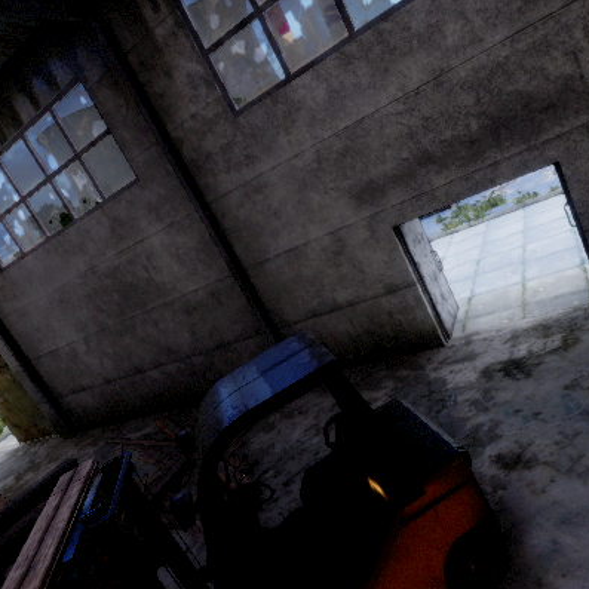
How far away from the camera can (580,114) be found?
578 cm

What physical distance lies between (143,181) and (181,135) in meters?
1.32

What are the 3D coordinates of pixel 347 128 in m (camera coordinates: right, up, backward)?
(0.78, 2.44, -6.98)

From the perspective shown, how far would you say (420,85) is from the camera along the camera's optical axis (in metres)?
6.35

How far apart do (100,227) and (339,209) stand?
207 inches

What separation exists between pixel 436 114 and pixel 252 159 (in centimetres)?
297

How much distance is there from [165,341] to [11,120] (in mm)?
5445

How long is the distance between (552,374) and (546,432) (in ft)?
3.52

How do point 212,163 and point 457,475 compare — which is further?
point 212,163

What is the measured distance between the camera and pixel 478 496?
3.66 m

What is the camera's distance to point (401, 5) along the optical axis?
610cm

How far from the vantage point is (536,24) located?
18.3 feet

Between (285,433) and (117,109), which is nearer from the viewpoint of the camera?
(285,433)

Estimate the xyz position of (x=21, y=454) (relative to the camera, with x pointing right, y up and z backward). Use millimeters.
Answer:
(-8392, -4932, -14649)

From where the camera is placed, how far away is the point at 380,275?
7.78 metres

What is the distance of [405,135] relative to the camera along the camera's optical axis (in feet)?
22.0

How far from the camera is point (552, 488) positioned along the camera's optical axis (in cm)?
441

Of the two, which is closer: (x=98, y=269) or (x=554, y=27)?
(x=554, y=27)

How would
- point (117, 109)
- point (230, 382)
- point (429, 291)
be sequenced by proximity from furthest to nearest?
point (117, 109) → point (429, 291) → point (230, 382)

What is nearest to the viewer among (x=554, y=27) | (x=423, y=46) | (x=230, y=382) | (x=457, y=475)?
(x=457, y=475)

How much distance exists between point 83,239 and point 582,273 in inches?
382

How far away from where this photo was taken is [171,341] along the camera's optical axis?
1051cm

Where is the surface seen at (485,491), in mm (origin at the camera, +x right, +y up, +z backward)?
(1924, -1986, -4755)
